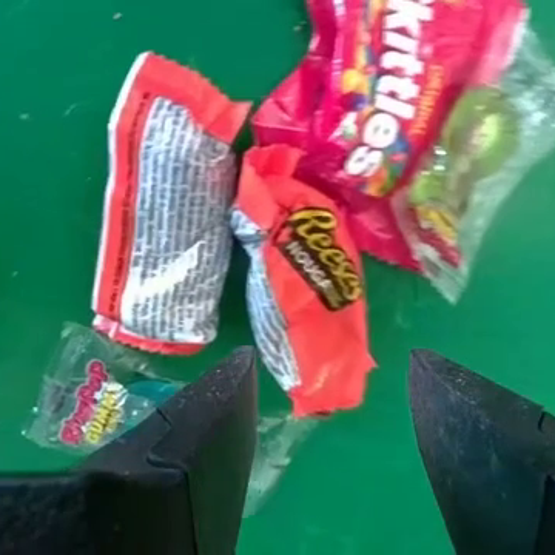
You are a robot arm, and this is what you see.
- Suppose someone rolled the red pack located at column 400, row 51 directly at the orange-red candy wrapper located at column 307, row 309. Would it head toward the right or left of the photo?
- left
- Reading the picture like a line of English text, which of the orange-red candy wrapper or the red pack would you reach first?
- the orange-red candy wrapper
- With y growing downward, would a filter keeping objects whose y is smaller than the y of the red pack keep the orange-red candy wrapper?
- no
